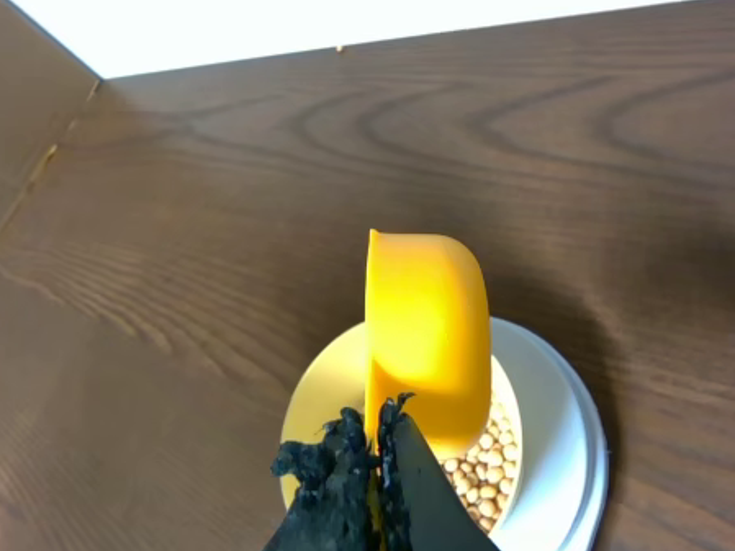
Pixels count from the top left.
how far away is point (92,215) from the camera in this shot

65.6 centimeters.

Is point (112,26) nearer to the camera than point (431,398), or the other way round?

Point (431,398).

Point (112,26) from point (92,215), distance?

26.1 centimeters.

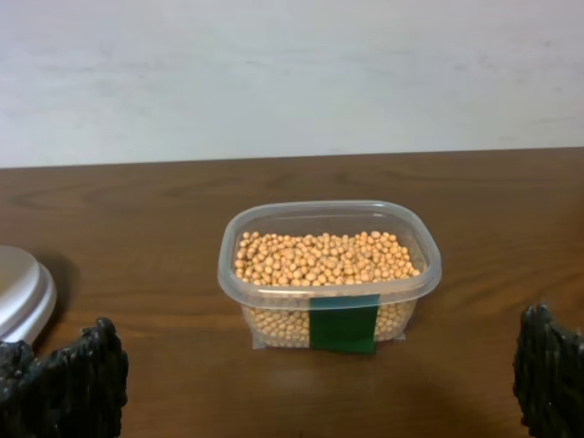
how far away is point (444,375) from the camera in this shot

27.7 centimeters.

Is point (96,374) nearer to the camera than point (242,110), or the other way round?

Point (96,374).

Point (96,374) from point (242,110), distance?

53.2 centimeters.

